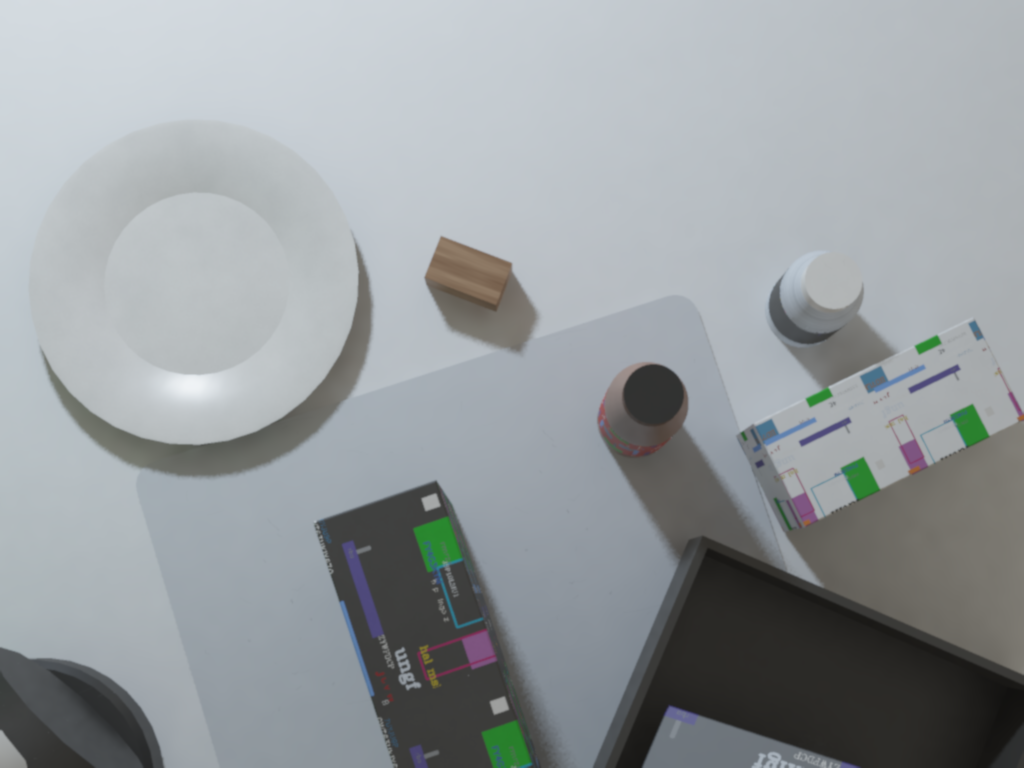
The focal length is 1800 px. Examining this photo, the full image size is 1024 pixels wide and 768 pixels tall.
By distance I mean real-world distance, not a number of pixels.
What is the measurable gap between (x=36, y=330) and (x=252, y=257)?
0.128 meters

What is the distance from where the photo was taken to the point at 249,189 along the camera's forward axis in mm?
1032

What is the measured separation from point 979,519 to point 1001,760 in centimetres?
13.8

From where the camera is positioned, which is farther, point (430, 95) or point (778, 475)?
point (430, 95)

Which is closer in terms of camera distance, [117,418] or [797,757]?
[797,757]

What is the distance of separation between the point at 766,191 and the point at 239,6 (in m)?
0.327

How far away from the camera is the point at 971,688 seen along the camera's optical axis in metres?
1.004

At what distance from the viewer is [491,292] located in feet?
3.310

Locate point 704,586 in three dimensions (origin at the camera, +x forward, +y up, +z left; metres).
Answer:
(1.011, -0.114, -0.108)

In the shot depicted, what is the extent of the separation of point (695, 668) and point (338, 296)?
290 mm

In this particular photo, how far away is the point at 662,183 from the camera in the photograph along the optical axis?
104.2 cm

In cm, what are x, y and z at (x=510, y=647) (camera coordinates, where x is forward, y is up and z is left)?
(101.0, -14.8, 0.1)

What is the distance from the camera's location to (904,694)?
1004 millimetres

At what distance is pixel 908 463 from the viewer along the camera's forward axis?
3.100ft

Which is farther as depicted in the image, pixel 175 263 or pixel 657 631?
pixel 175 263

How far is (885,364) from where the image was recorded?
3.119 feet

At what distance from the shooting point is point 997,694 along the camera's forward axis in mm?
1004
